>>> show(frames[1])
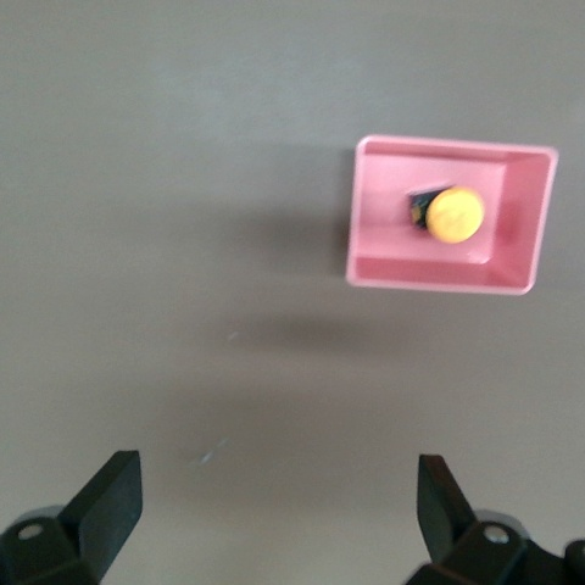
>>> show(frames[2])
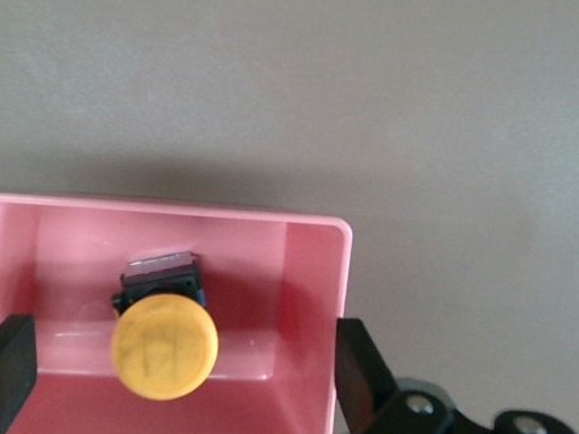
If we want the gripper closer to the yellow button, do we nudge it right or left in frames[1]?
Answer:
right
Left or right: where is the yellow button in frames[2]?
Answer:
left
